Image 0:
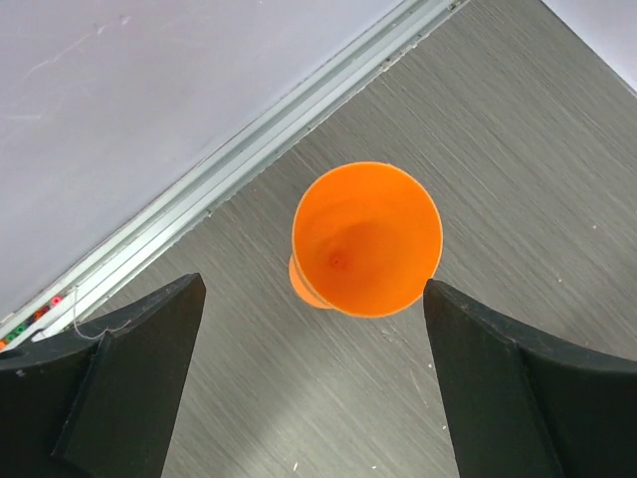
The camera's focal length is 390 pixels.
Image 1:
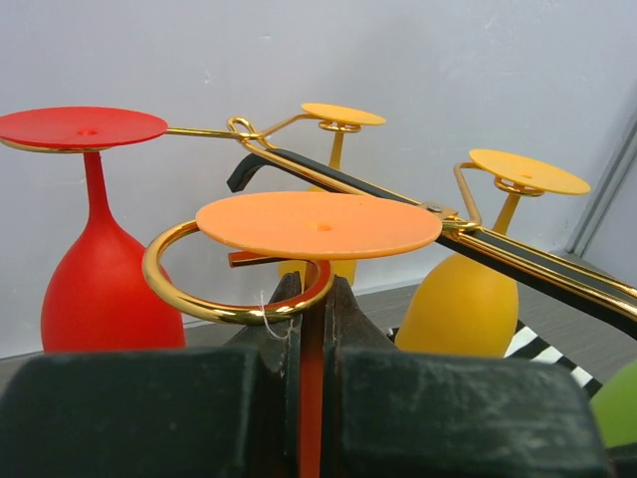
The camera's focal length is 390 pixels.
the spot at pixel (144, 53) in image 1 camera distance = 35.2 cm
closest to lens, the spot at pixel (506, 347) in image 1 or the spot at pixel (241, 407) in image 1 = the spot at pixel (241, 407) in image 1
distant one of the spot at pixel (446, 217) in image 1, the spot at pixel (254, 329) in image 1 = the spot at pixel (446, 217) in image 1
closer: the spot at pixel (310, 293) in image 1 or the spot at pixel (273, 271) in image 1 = the spot at pixel (310, 293) in image 1
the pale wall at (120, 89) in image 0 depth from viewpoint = 25.2 cm
